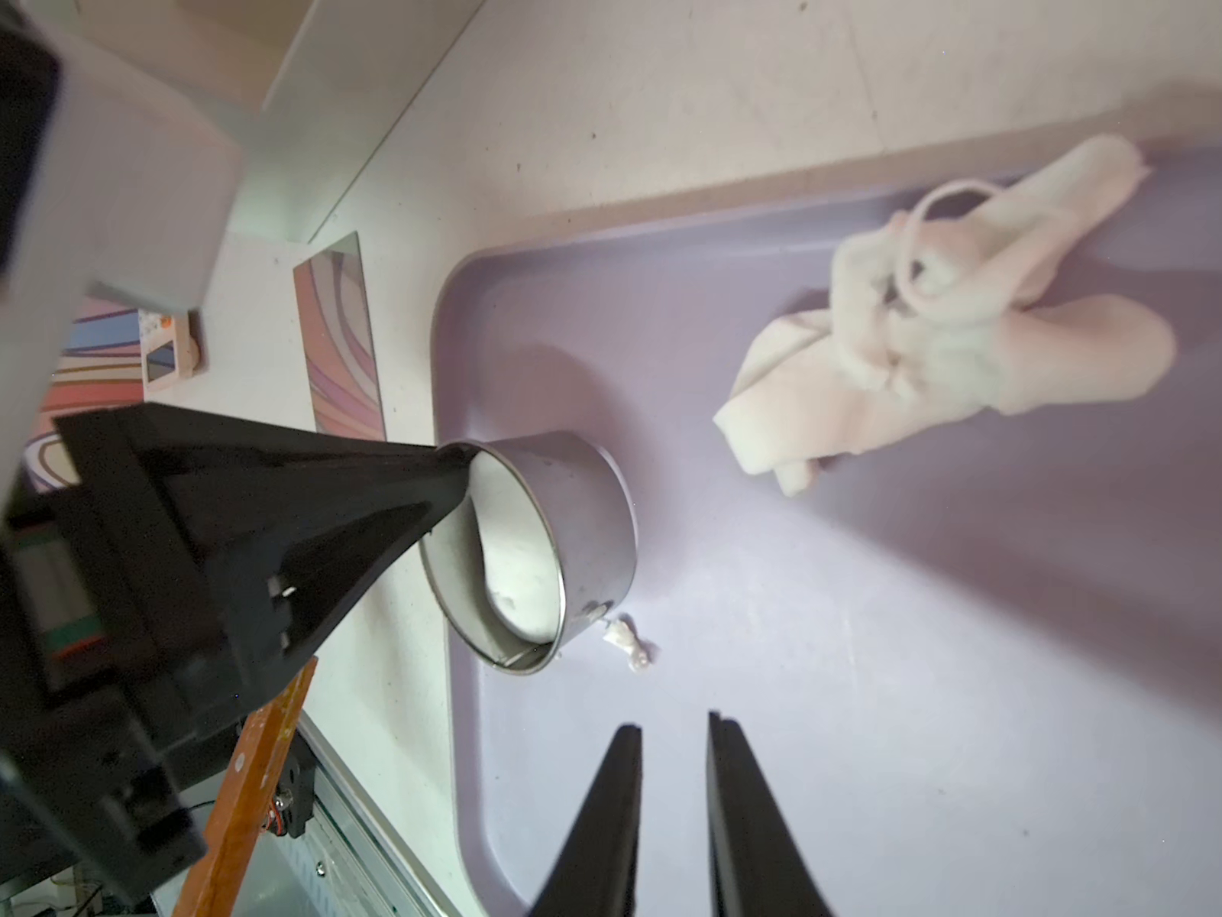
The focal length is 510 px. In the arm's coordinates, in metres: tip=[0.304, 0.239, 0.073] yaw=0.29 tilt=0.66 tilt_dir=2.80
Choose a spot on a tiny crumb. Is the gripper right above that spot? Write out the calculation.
Tiny crumb: at (630, 639)
Where the gripper would land: (798, 634)
Error right in the image ≈ -0.060 m
Error up in the image ≈ -0.016 m
Image right, in the arm's axes = (cos(yaw), sin(yaw)) = (cos(0.29), sin(0.29)) = (0.958, 0.286)
Image up, in the arm's axes = (-sin(yaw), cos(yaw)) = (-0.286, 0.958)
Move = error right * image right + error up * image up = -0.060 * (0.958, 0.286) + (-0.016) * (-0.286, 0.958) = (-0.053, -0.032) m
New position = tip + move = (0.304, 0.239) + (-0.053, -0.032) = (0.251, 0.207) m
Length of the move = sqrt((-0.053)^2 + (-0.032)^2) = 0.062 m
Lined up (within 0.02 m)? 0.062 >= 0.02, so no
